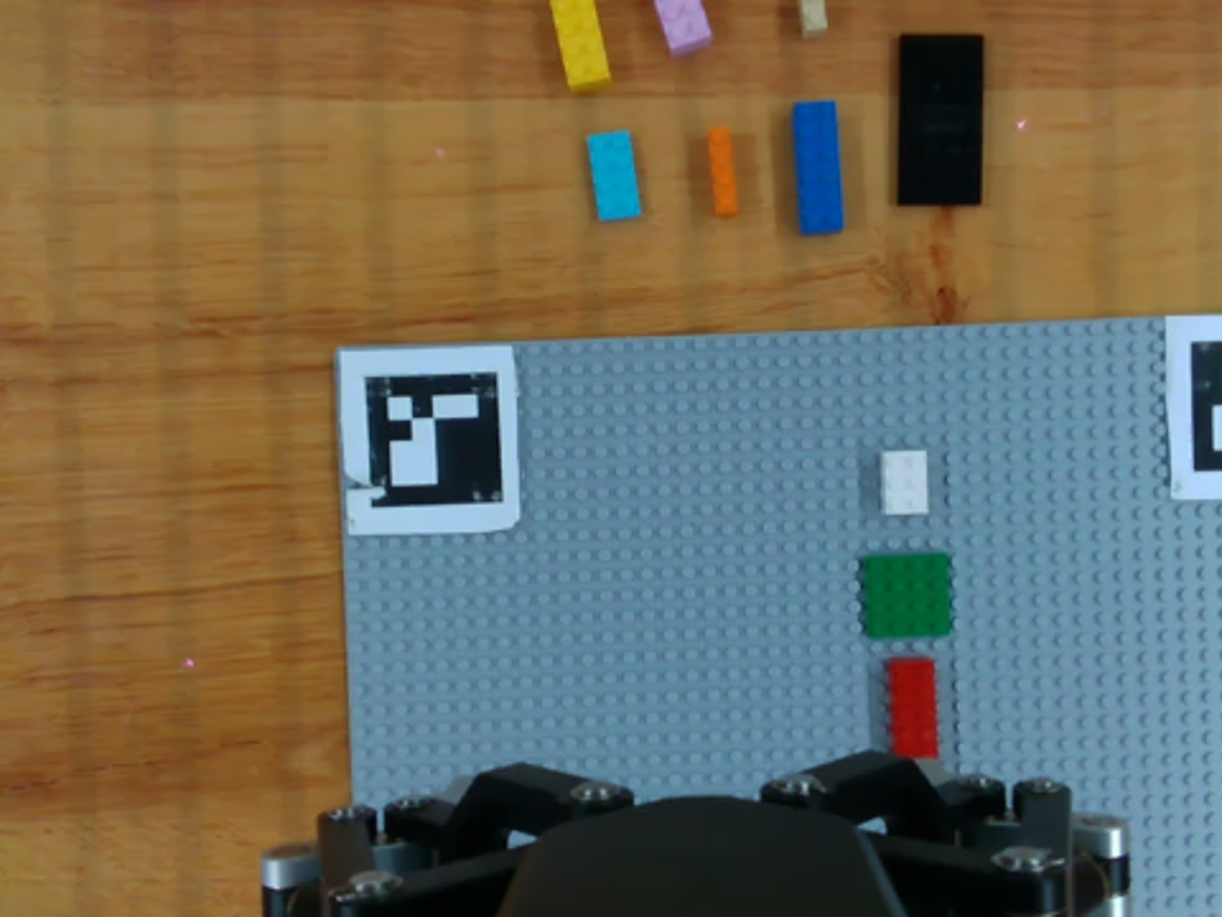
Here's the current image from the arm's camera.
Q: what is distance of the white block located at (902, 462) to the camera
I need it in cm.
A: ~43.5 centimeters
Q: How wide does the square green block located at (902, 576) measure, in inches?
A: ~1.3 inches
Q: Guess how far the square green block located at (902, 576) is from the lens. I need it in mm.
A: ~442 millimeters
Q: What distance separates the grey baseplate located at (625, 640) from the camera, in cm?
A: ~44.3 centimeters
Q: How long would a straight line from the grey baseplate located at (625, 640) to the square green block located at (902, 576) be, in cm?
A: ~11.0 centimeters
